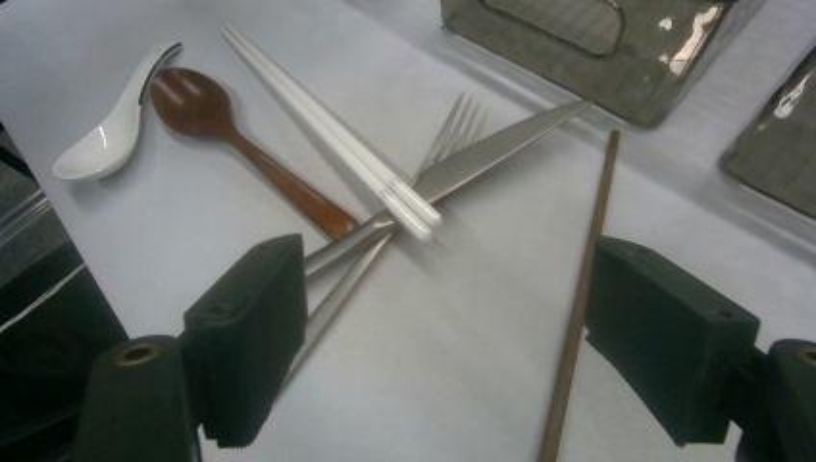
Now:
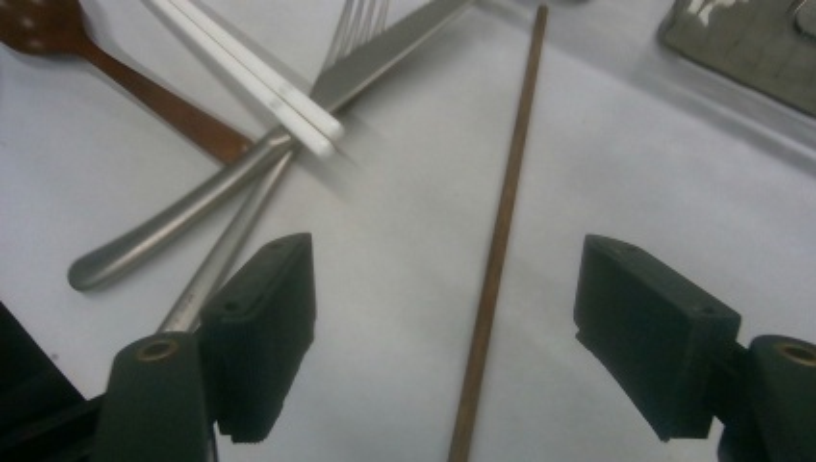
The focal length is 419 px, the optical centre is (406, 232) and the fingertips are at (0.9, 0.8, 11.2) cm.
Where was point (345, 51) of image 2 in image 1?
[442, 155]
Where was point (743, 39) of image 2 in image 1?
[801, 174]
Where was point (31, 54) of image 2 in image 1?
[183, 134]
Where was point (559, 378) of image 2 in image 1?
out of view
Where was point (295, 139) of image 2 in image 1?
[398, 223]
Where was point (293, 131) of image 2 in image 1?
[397, 216]
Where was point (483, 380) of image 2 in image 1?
out of view
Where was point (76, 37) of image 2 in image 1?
[222, 124]
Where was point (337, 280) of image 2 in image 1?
[422, 352]
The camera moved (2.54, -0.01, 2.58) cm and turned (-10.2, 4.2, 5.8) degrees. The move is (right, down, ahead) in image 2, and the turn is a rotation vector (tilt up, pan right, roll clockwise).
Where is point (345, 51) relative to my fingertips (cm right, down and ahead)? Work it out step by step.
In image 1: (442, 155)
Lens distortion: small
With the camera's turn undone = (442, 155) rotated by (10.2, -4.2, -5.8) degrees = (400, 73)
Parallax in x = 400 - 345 = 55 px
Pixels from centre = 400 - 406 = -6 px
Depth = (focal length × move right - pixels from centre × move ahead) / parallax = (419 × 2.54 - (-6) × 2.58) / 55 = (1064.26 - (-15.48)) / 55 = 1079.74 / 55 = 19.6 cm
Right of the camera = (x - centre x) × depth / focal length = (345 - 406) × 19.6 / 419 = -2.9 cm
Down from the camera = (y - centre y) × depth / focal length = (51 - 232) × 19.6 / 419 = -8.5 cm
Offset = (right, down, depth) - fingertips = (-2.9, -8.5, 19.6) - (0.9, 0.8, 11.2) = (-3.8, -9.3, 8.4) cm
Is that point where the fingertips would close? no
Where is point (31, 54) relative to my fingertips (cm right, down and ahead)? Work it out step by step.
In image 1: (183, 134)
Lens distortion: small
With the camera's turn undone = (183, 134) rotated by (10.2, -4.2, -5.8) degrees = (114, 72)
Parallax in x = 114 - 31 = 83 px
Pixels from centre = 114 - 406 = -292 px
Depth = (focal length × move right - pixels from centre × move ahead) / parallax = (419 × 2.54 - (-292) × 2.58) / 83 = (1064.26 - (-753.36)) / 83 = 1817.62 / 83 = 21.9 cm
Right of the camera ≈ -19.8 cm
Down from the camera ≈ -9.3 cm
Offset = (right, down, depth) - fingertips = (-19.8, -9.3, 21.9) - (0.9, 0.8, 11.2) = (-20.7, -10.1, 10.7) cm
Is that point where the fingertips would close? no
